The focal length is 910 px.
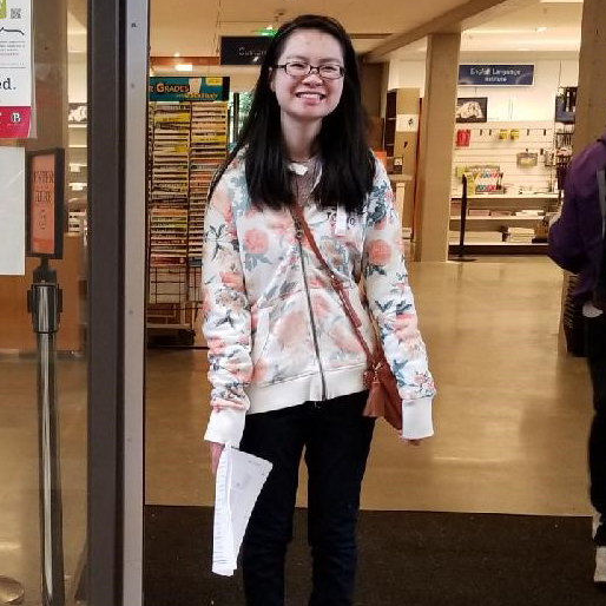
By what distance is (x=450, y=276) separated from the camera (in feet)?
34.8

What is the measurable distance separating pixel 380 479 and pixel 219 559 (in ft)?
6.57

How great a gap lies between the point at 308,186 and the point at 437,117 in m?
10.0

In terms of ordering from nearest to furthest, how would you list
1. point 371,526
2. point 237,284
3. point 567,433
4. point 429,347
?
point 237,284
point 371,526
point 567,433
point 429,347

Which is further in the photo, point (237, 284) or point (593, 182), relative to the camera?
point (593, 182)

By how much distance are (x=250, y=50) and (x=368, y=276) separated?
8.08m

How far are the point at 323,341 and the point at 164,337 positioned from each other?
4.46 m

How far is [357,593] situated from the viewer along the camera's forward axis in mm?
2830

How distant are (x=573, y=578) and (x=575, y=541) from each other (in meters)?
0.30

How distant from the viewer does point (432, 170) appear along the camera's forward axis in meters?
11.7

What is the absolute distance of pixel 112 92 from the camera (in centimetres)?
190

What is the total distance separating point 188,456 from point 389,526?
3.59 ft

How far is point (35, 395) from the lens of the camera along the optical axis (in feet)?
7.16

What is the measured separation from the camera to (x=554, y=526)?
339 cm

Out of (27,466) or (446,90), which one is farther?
(446,90)

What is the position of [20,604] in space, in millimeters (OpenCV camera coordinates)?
(-704, 750, 2255)

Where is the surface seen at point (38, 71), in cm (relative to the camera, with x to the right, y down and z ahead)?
(-57, -50, 194)

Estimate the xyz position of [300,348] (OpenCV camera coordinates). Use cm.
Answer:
(-1, 10, 193)

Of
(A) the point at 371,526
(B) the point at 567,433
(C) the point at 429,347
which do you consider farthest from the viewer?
(C) the point at 429,347

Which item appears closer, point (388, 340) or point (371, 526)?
point (388, 340)

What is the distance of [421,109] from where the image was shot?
13.5 m

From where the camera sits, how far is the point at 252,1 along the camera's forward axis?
10035 millimetres

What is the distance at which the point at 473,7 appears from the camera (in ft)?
31.7
